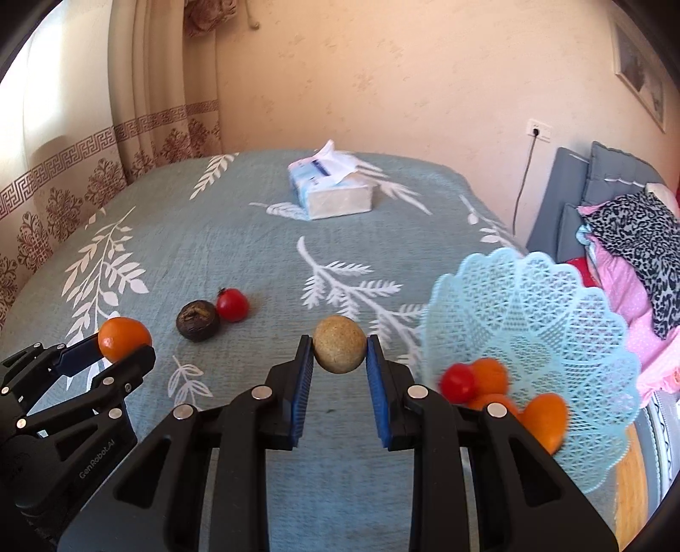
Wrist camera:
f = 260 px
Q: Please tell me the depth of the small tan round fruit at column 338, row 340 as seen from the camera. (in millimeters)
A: 112 mm
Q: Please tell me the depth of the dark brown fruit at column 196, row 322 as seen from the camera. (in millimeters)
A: 193 mm
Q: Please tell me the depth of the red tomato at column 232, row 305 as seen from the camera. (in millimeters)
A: 210 mm
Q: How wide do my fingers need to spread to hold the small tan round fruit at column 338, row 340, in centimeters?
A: 2.4 cm
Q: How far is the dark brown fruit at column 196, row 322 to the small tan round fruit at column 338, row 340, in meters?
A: 0.142 m
